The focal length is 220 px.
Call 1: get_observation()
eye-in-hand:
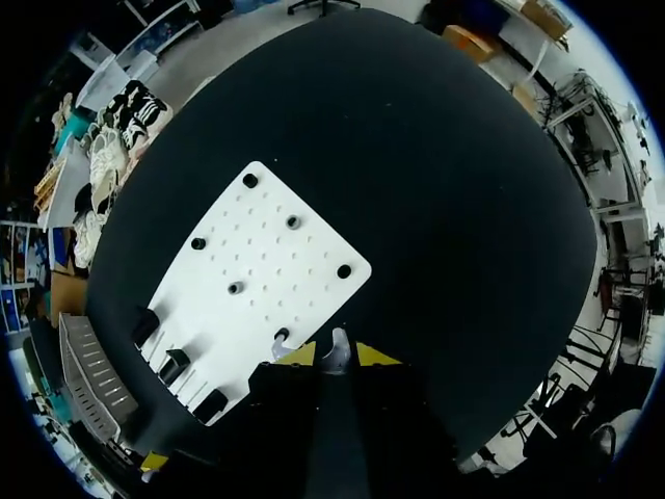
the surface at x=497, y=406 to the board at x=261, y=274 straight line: 14 inches
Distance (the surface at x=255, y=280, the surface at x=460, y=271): 8 inches
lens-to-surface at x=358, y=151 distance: 8 inches
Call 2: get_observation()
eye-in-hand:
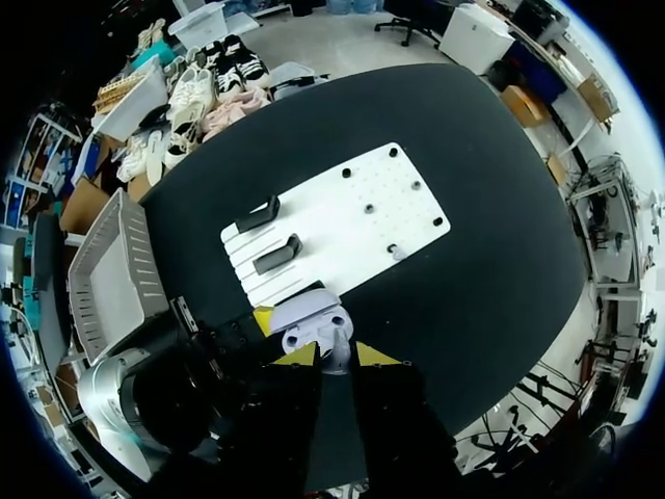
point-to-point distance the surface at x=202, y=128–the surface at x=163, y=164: 8 inches
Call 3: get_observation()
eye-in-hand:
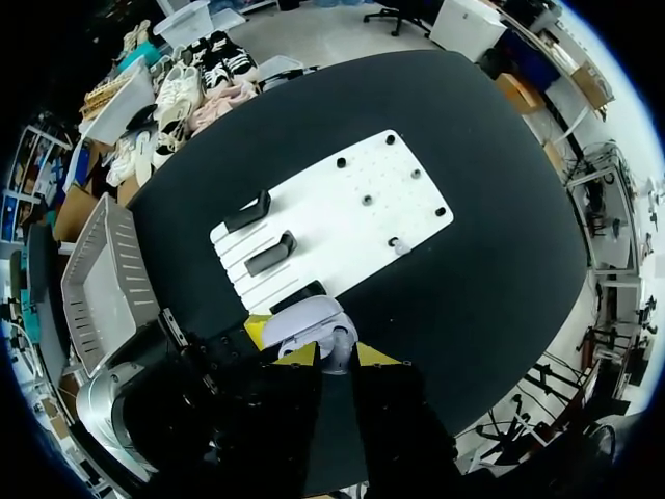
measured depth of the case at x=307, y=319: 4 inches
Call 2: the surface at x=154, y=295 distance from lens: 10 inches
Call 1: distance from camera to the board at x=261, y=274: 7 inches
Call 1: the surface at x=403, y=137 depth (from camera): 8 inches
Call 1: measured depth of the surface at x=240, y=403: 8 inches
